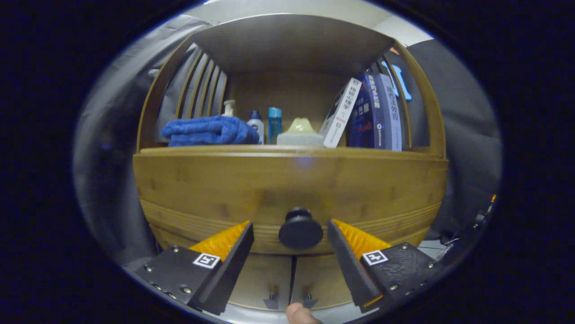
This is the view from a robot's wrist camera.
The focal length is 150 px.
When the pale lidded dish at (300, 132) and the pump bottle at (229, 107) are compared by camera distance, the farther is the pump bottle.
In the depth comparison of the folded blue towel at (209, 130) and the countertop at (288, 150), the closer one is the countertop.
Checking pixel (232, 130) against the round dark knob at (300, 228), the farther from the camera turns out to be pixel (232, 130).
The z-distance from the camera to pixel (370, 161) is 14 centimeters.
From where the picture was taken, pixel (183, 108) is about 26 centimeters away.
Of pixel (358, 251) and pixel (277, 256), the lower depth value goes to pixel (358, 251).
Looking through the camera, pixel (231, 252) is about 8 centimeters away.
